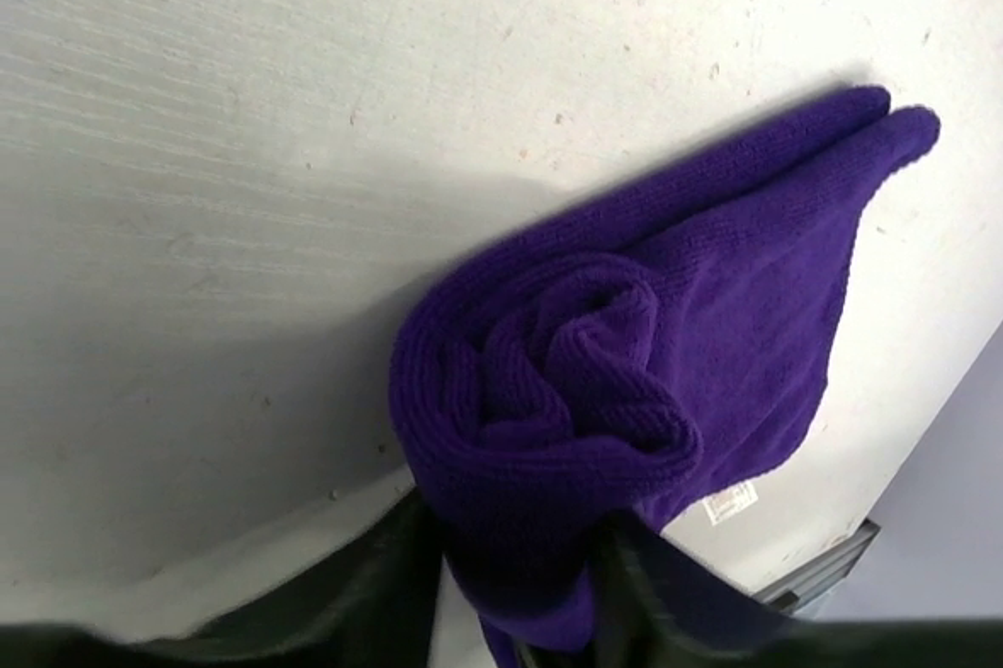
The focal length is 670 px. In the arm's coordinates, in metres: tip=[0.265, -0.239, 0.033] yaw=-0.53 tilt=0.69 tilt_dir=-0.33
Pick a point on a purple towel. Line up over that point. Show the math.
Purple towel: at (624, 357)
Spot straight below the gripper: (456, 420)
Error right in the image ≈ 0.022 m
Error up in the image ≈ 0.030 m
Image right, in the arm's axes = (cos(yaw), sin(yaw)) = (cos(-0.53), sin(-0.53)) = (0.863, -0.506)
Image up, in the arm's axes = (-sin(yaw), cos(yaw)) = (0.506, 0.863)
Move = error right * image right + error up * image up = 0.022 * (0.863, -0.506) + 0.030 * (0.506, 0.863) = (0.034, 0.015) m
New position = tip + move = (0.265, -0.239) + (0.034, 0.015) = (0.299, -0.224) m
Distance to move = sqrt(0.034^2 + 0.015^2) = 0.037 m
Lined up before the move (within 0.02 m)? 0.037 >= 0.02, so no
